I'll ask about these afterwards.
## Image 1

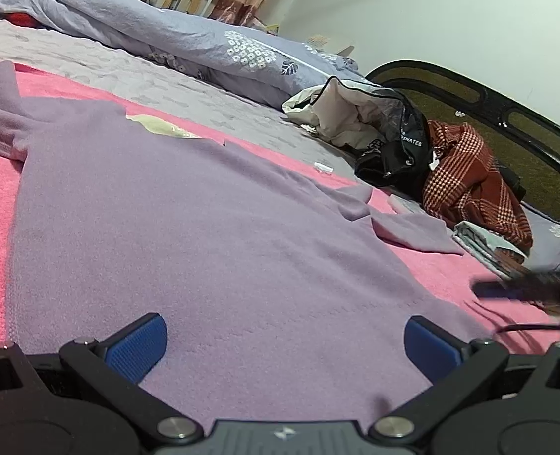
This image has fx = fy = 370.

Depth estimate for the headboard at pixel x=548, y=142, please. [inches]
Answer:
44.0 inches
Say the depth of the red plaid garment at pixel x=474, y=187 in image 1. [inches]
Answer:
38.5 inches
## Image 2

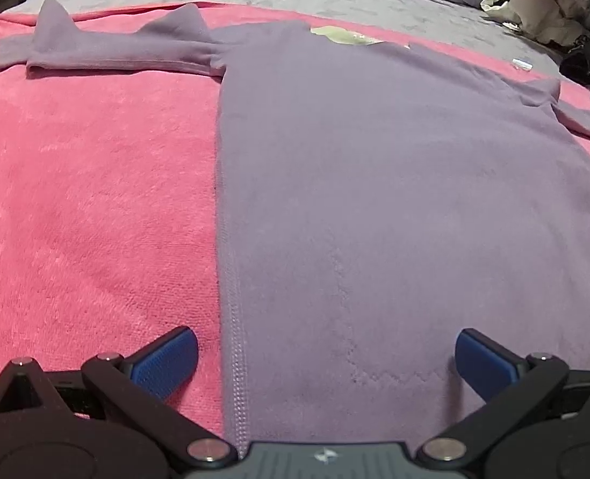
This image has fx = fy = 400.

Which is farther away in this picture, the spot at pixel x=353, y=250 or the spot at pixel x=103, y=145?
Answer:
The spot at pixel x=103, y=145
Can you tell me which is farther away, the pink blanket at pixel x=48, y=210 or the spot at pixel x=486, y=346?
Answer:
The pink blanket at pixel x=48, y=210
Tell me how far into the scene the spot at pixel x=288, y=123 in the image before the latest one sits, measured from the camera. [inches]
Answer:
43.3 inches
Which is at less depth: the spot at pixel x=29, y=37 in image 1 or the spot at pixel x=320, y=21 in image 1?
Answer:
The spot at pixel x=29, y=37 in image 1
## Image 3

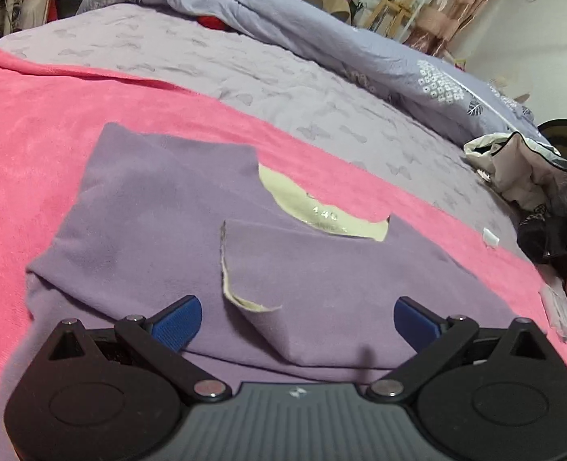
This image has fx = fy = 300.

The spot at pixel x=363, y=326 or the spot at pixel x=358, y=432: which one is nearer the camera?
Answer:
The spot at pixel x=358, y=432
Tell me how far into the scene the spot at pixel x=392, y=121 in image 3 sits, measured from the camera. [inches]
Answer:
26.9 inches
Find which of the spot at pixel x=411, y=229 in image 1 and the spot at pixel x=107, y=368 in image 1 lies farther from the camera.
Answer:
The spot at pixel x=411, y=229 in image 1
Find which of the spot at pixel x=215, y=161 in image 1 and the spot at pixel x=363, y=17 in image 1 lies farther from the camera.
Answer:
The spot at pixel x=363, y=17 in image 1
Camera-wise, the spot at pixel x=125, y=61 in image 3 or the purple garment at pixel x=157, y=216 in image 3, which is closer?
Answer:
The purple garment at pixel x=157, y=216 in image 3
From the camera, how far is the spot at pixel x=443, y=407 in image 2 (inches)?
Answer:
5.5 inches
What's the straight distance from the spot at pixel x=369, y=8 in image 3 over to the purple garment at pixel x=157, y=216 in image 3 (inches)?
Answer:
92.7 inches
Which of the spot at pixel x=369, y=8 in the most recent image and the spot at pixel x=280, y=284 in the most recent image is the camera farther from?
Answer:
The spot at pixel x=369, y=8 in the most recent image
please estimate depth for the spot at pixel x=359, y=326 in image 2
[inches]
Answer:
6.2 inches
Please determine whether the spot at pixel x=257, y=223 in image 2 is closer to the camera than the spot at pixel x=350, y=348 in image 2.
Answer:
No
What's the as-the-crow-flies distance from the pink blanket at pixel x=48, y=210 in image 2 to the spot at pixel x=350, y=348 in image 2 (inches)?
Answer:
6.4 inches
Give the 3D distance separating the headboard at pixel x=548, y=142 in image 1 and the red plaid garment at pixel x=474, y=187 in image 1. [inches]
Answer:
20.4 inches
